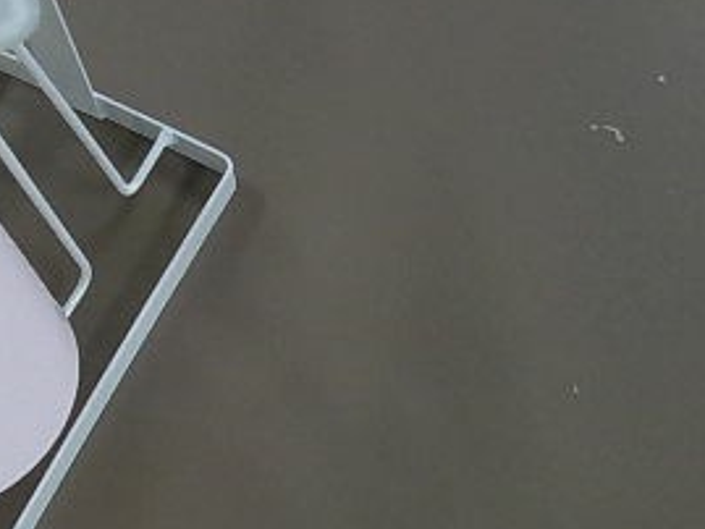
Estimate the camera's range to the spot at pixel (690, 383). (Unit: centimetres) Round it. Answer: 40 centimeters
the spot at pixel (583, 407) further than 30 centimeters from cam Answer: Yes
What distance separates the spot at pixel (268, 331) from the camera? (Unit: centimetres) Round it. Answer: 40 centimeters
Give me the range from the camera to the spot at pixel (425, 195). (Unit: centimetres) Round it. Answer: 42 centimeters
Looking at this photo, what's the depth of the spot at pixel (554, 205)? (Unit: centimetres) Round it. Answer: 42 centimeters
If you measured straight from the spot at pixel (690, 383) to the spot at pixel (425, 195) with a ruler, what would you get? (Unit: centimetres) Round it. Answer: 11 centimeters
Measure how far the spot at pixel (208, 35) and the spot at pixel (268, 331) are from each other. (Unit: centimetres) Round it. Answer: 11 centimeters
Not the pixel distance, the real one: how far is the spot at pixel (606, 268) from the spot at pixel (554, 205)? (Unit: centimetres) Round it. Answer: 3 centimeters
